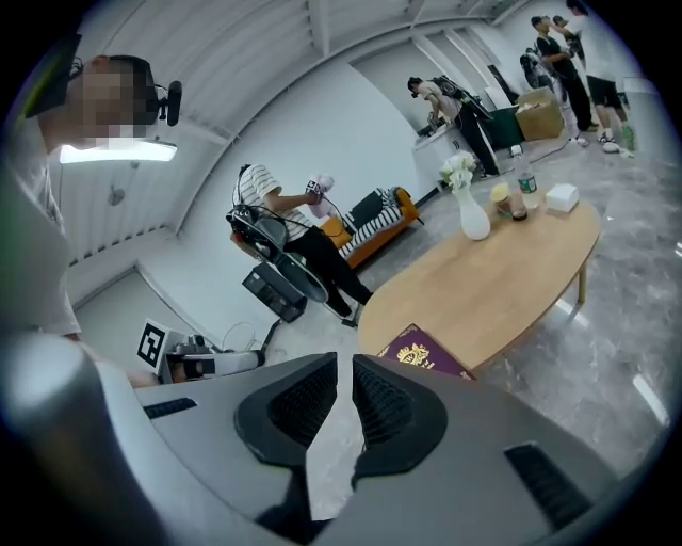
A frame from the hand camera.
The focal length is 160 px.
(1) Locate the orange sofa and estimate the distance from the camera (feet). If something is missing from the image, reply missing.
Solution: (x=373, y=228), 5.8 ft
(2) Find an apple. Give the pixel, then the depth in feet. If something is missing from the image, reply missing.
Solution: missing
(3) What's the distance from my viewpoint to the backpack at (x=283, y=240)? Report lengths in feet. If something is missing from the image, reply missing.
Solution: 3.1 ft
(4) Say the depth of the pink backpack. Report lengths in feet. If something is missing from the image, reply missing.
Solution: missing
